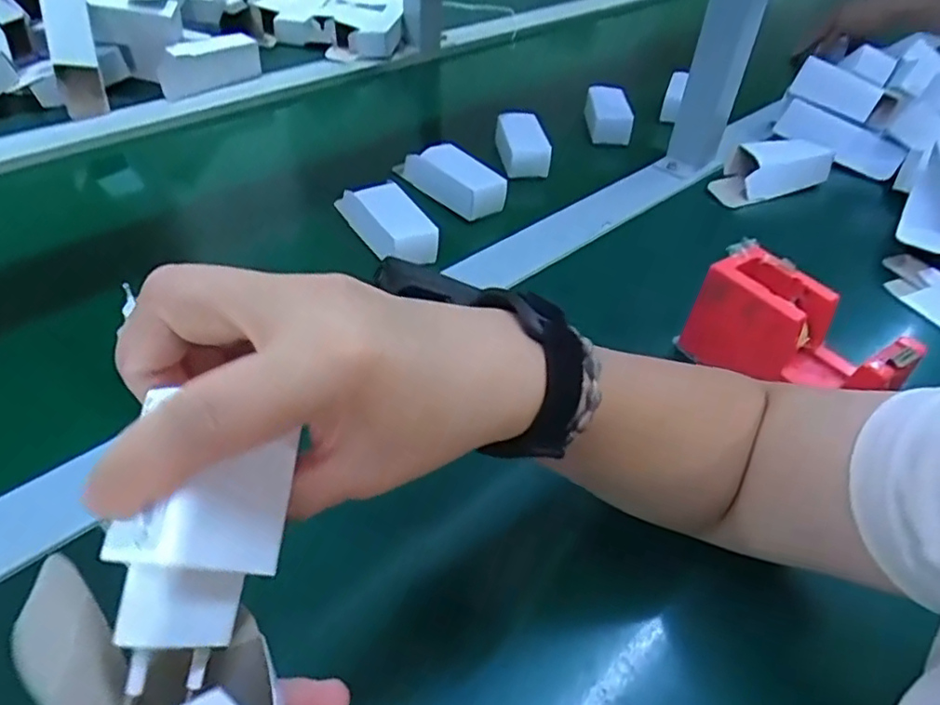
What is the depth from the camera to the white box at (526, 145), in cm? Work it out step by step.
Edge pixels: (523, 112), (523, 178)
Actual size across the view ≈ 7.3 cm
Apparent size = 178 − 112 = 66 px
Focal length ≈ 640 px
Distance from the camera = focal length × actual size ÷ apparent size = 640 × 7.3 ÷ 66 = 70.8 cm
